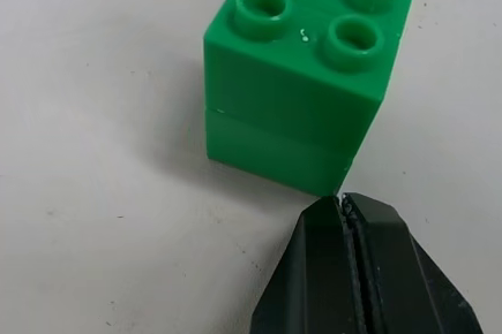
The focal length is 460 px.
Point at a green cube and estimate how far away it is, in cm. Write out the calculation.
Location: (308, 71)
Edge pixels: (207, 28), (384, 92)
Span in pixels = sqrt((384 - 207)^2 + (92 - 28)^2) = 188 px
Physical span ≈ 3.3 cm
Depth = focal length * physical span / span in pixels = 460 * 3.3 / 188 = 8.1 cm
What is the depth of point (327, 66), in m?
0.079
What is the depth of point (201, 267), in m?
0.096
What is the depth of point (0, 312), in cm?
8.8
